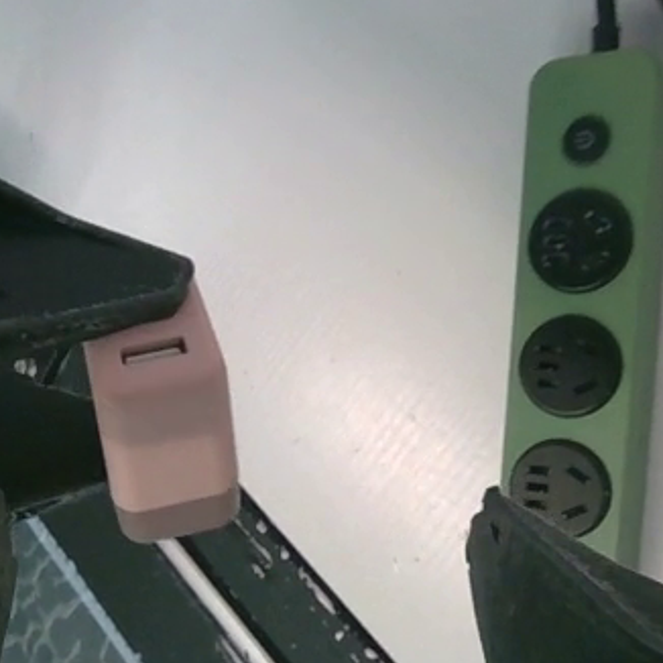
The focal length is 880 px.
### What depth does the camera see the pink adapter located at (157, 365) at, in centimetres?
Close to 17 centimetres.

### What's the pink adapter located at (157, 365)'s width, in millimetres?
I'd put it at 25 millimetres.

